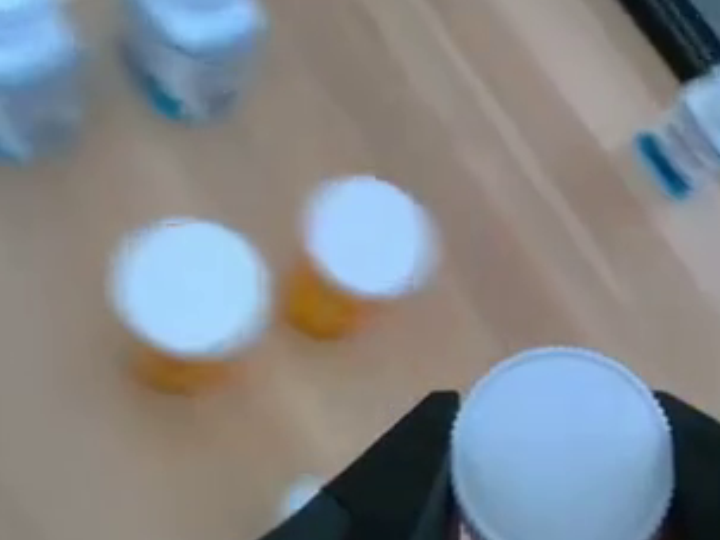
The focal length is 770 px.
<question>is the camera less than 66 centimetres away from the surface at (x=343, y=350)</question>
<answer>yep</answer>
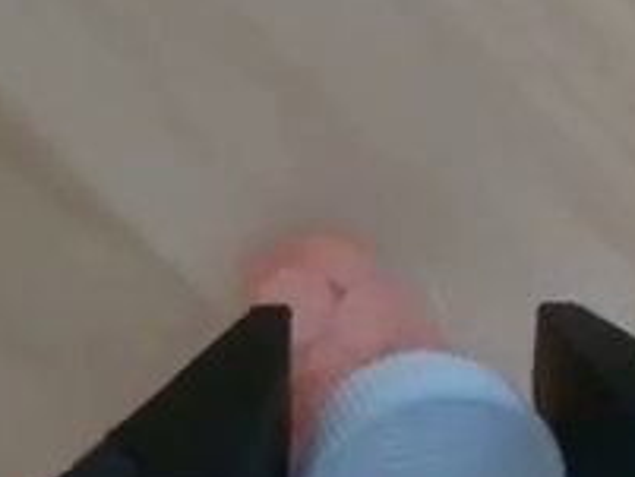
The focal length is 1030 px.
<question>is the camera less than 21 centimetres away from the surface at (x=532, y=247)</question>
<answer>yep</answer>
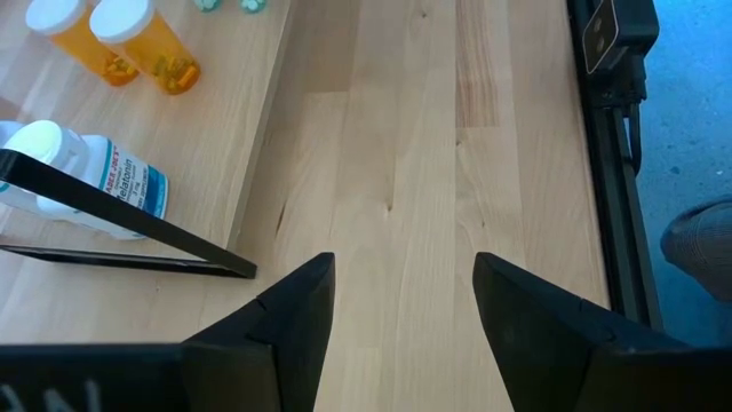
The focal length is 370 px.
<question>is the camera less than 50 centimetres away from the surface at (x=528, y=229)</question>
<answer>yep</answer>
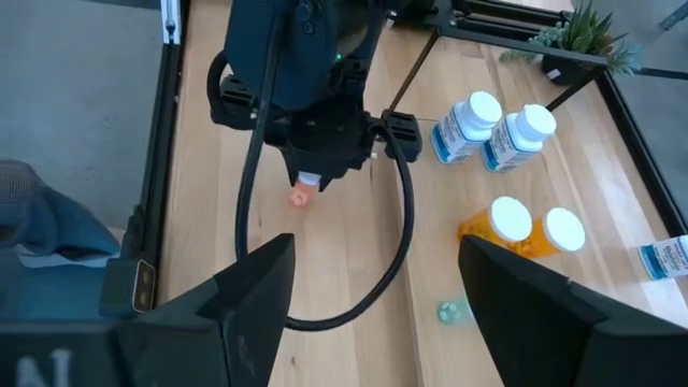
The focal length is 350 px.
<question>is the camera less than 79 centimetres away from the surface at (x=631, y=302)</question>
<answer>yep</answer>
